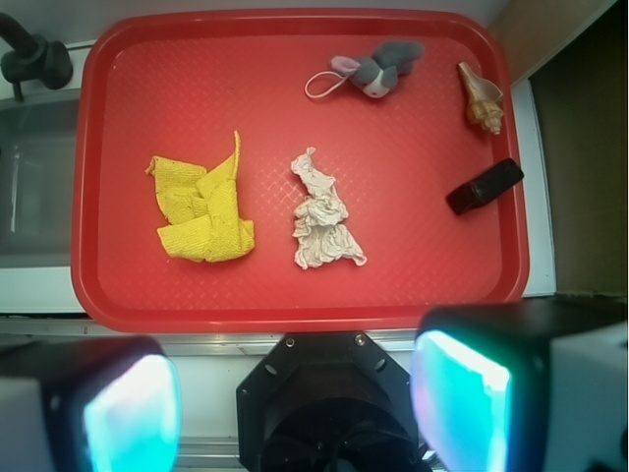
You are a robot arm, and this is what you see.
What's the small dark block near 486,186's width, in meters?
Answer:
~0.024 meters.
Checking: how far is the small dark block near 486,186 from my camera right now, in meters?
Answer:
~0.260 meters.
Looking at this picture, how long is the small dark block near 486,186, in meters?
Answer:
~0.064 meters.
